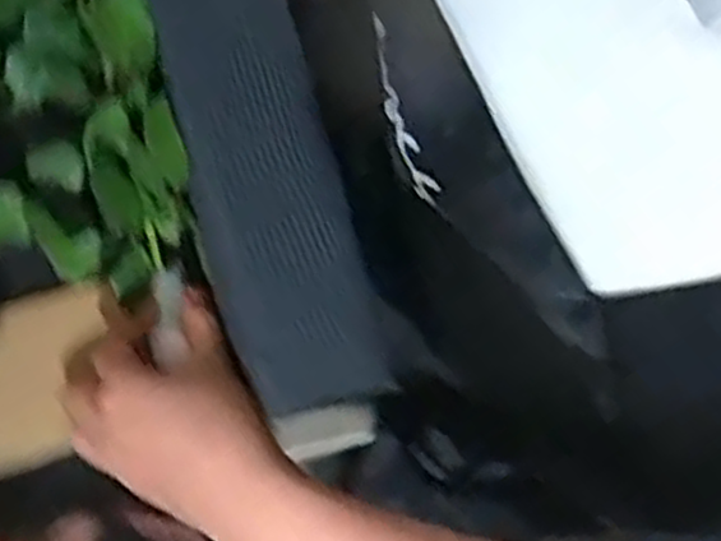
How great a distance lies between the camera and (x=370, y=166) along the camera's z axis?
50.9 cm

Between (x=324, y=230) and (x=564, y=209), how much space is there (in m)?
0.168

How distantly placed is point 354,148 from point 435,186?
7.24 inches

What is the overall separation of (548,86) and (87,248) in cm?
31.2

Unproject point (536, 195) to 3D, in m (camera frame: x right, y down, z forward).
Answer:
(0.048, -0.021, 0.280)

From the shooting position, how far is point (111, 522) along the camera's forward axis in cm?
51.9

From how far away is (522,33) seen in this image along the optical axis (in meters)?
0.268

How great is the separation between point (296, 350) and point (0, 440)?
0.614 feet

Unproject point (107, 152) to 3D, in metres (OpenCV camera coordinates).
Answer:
(-0.134, -0.062, 0.502)

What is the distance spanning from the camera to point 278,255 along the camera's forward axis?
1.380 feet

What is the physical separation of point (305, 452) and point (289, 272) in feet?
0.560

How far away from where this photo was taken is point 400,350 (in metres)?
0.409

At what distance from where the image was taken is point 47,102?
55.3 cm

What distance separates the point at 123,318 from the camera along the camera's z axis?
50.7cm

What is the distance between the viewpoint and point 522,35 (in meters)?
0.269

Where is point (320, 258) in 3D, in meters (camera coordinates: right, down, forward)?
(-0.018, -0.005, 0.423)

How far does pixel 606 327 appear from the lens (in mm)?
274
